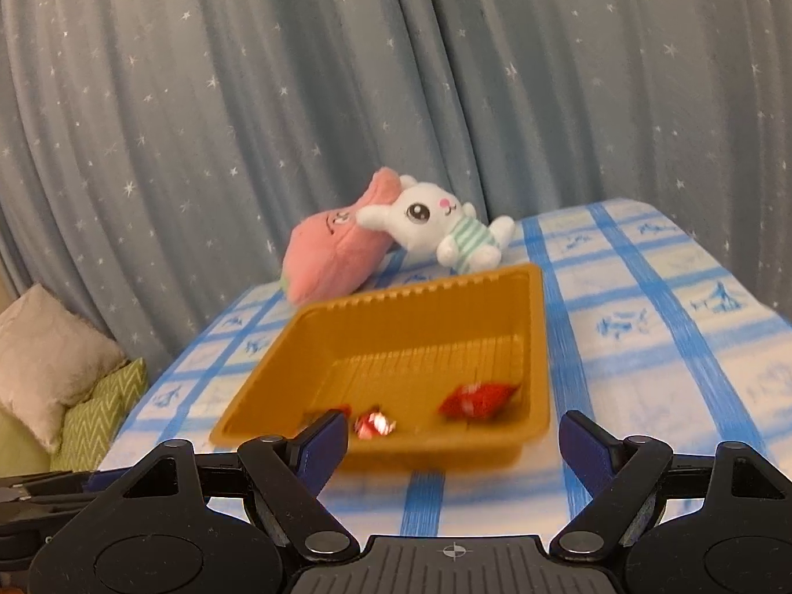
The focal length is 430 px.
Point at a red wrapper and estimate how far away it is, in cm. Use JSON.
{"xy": [472, 400], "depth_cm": 32.7}
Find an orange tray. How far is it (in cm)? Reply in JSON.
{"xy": [401, 347], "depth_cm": 45.4}
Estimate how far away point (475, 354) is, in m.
0.419
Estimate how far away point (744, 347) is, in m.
0.312
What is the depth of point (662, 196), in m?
0.749
